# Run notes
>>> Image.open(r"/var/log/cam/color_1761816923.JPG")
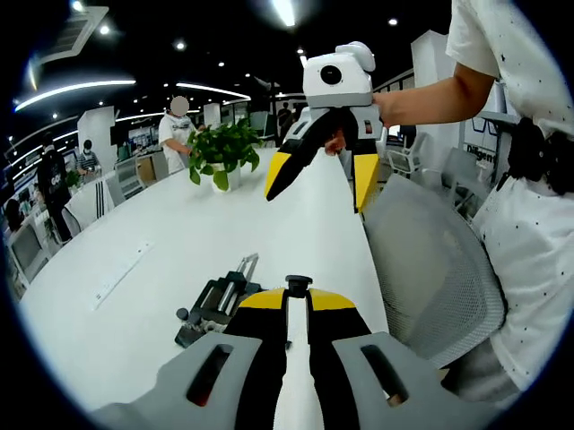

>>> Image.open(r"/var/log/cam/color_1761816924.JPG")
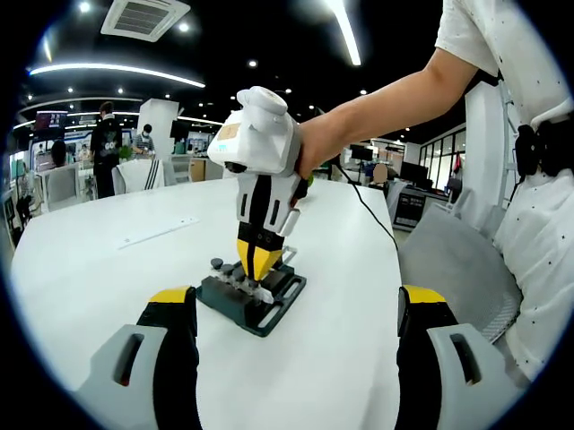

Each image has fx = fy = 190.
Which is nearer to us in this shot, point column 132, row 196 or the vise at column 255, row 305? vise at column 255, row 305
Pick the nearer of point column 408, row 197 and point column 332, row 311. point column 332, row 311
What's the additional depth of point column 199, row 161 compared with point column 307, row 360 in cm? 425.1
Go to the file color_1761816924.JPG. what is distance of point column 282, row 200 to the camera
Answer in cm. 19.2
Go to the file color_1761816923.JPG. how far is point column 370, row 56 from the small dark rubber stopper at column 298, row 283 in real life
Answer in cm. 24.1
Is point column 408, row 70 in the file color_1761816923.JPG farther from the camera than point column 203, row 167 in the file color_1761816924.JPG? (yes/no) No.
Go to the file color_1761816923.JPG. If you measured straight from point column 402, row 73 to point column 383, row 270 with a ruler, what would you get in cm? 536.9
